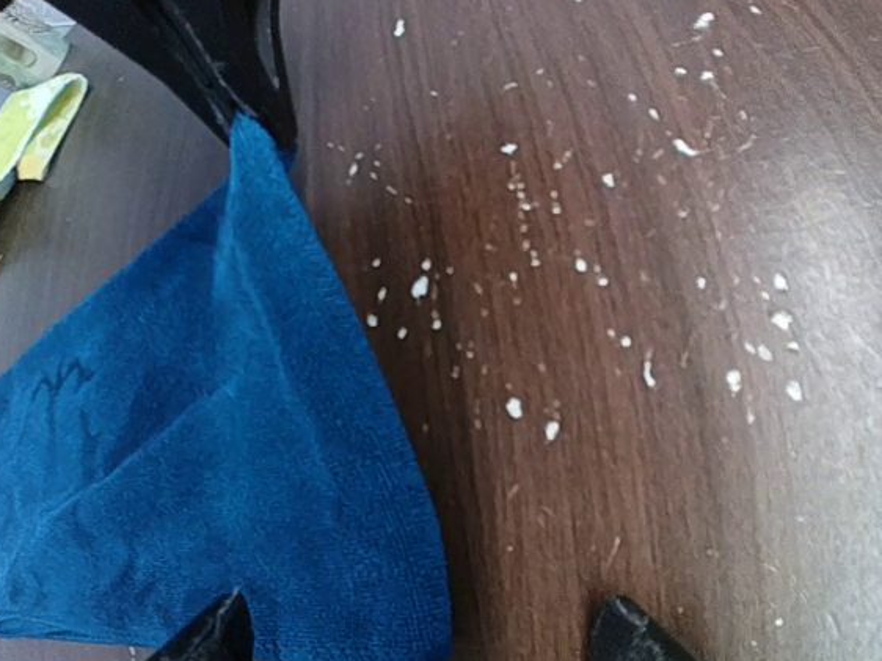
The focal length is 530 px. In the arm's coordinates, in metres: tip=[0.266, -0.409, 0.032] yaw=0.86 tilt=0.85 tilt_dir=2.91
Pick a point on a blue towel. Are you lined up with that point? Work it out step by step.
Blue towel: at (187, 435)
Spot straight below the gripper: (463, 612)
Offset right in the image ≈ -0.086 m
Offset up in the image ≈ 0.043 m
Image right, in the arm's axes = (cos(yaw), sin(yaw)) = (cos(0.86), sin(0.86)) = (0.652, 0.758)
Image up, in the arm's axes = (-sin(yaw), cos(yaw)) = (-0.758, 0.652)
Move = offset right · image right + offset up · image up = -0.086 · (0.652, 0.758) + 0.043 · (-0.758, 0.652) = (-0.089, -0.037) m
Target = tip + move = (0.266, -0.409) + (-0.089, -0.037) = (0.177, -0.446) m
Distance to move = √((-0.089)² + (-0.037)²) = 0.096 m
Lined up (within 0.02 m)? 0.096 ≥ 0.02, so no
